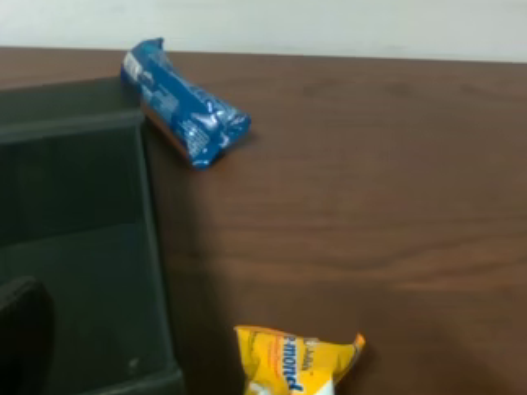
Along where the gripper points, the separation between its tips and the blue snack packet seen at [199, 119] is 12 inches.
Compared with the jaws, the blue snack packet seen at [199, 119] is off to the left.
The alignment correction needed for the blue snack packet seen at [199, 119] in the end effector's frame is 3 inches left and 4 inches down.
